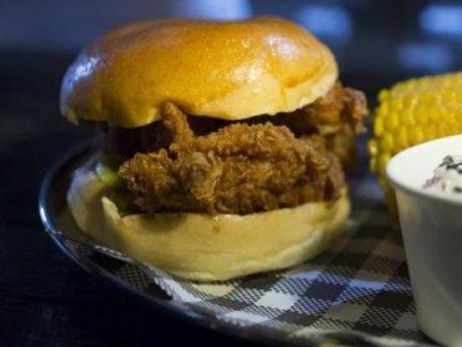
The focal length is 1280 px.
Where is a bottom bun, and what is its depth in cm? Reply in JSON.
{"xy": [207, 234], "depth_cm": 48.1}
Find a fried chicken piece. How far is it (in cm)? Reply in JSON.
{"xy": [302, 122], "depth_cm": 51.8}
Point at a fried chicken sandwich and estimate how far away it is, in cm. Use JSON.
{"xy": [214, 145], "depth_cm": 47.5}
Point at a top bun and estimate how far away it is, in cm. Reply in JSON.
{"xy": [196, 71], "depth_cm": 47.9}
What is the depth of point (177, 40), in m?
0.491
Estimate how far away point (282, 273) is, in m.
0.495
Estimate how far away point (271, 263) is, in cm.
49.3
